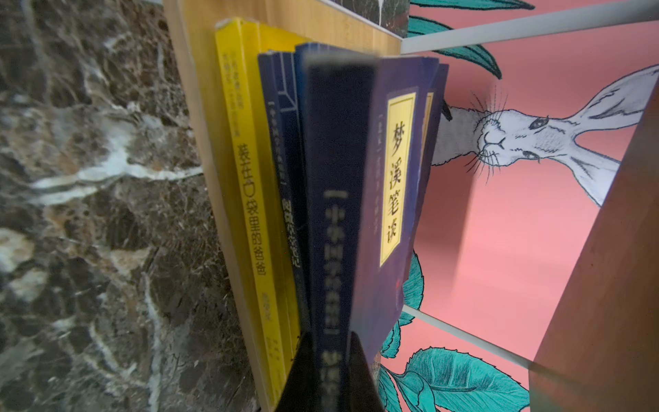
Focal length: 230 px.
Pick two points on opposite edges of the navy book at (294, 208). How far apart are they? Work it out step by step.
Physical size ≈ 8.8 cm
Opposite edges: (274, 51), (310, 324)
Apparent size = sqrt((310 - 274)^2 + (324 - 51)^2) = 275 px
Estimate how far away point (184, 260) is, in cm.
12.8
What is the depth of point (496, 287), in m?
0.358
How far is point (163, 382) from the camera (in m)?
0.131
